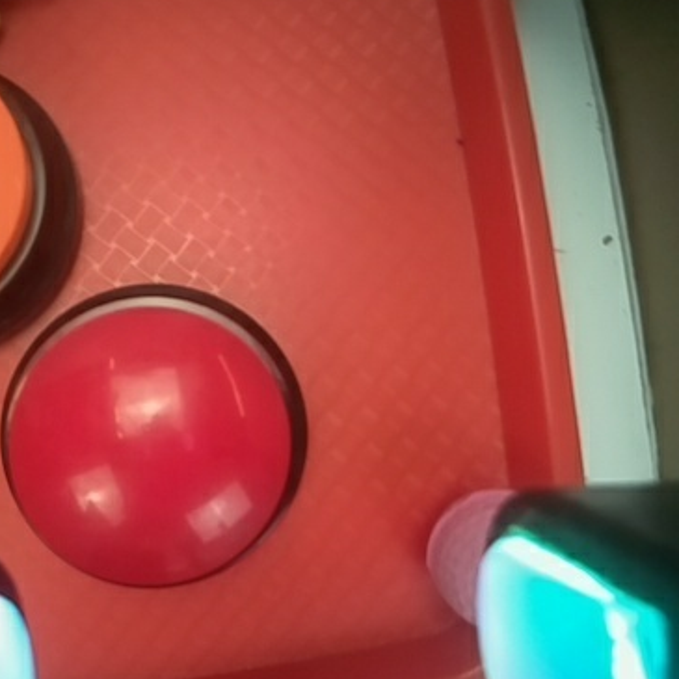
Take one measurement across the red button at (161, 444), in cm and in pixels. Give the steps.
Real span ≈ 8.0 cm
Opposite edges: (46, 329), (258, 541)
Apparent span = √((258 - 46)² + (541 - 329)²) = 300 px
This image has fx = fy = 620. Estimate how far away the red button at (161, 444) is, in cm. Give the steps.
Depth = focal length · real span / apparent span = 620 · 8.0 / 300 = 16.5 cm
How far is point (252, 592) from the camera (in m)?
0.193
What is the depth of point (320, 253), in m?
0.196
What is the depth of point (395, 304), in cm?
19.8
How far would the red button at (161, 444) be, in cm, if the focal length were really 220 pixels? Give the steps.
Depth = focal length · real span / apparent span = 220 · 8.0 / 300 = 5.9 cm
